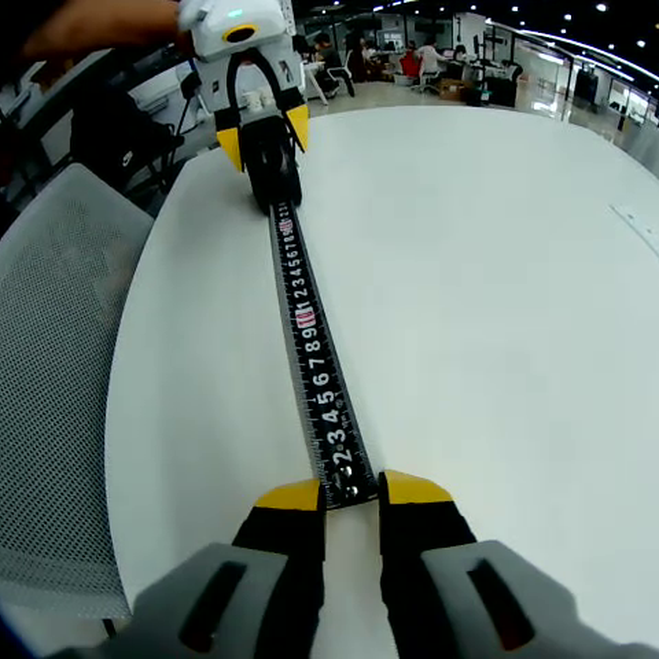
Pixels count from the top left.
Side to side, the width of the tape measure is about three centimetres.
